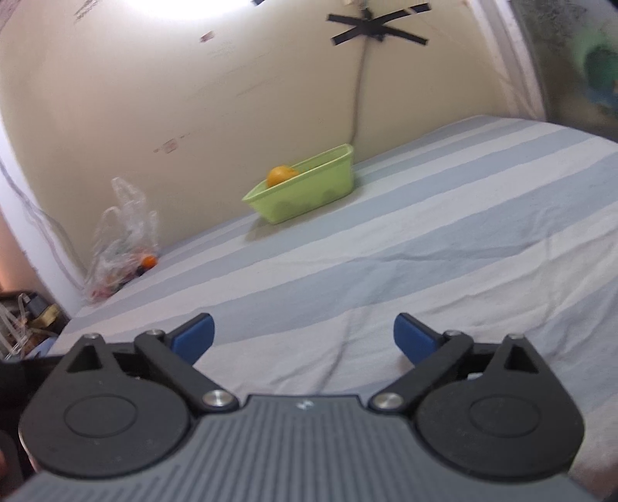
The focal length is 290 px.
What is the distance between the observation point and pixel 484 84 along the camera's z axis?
0.466 m

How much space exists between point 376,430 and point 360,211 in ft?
0.977

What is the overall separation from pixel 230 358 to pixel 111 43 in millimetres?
758

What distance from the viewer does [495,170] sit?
0.843 ft

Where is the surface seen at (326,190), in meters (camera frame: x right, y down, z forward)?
(0.031, -0.078, 0.389)

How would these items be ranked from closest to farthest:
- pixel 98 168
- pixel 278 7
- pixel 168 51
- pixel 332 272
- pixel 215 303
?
pixel 332 272 → pixel 215 303 → pixel 278 7 → pixel 168 51 → pixel 98 168

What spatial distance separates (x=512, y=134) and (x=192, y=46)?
0.625 meters

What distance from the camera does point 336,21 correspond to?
1.434 feet

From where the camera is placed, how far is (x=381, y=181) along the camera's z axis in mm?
383

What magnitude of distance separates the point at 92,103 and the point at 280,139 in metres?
0.514

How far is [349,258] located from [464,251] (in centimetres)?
10.1

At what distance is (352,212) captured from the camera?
33.5 cm

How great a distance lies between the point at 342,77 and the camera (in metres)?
0.498

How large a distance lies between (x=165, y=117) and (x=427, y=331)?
65.6 cm

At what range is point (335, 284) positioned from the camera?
0.231m

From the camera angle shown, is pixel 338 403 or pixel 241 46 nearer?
pixel 338 403

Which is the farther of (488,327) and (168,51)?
(168,51)

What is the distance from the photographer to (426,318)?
0.159 metres

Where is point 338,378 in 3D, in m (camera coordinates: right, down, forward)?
(0.021, 0.076, 0.154)

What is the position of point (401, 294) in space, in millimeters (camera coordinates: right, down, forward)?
(67, 32, 186)

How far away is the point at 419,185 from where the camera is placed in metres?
0.314

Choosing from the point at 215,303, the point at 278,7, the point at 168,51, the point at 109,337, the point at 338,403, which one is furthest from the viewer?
the point at 168,51

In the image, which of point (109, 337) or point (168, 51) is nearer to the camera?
point (109, 337)
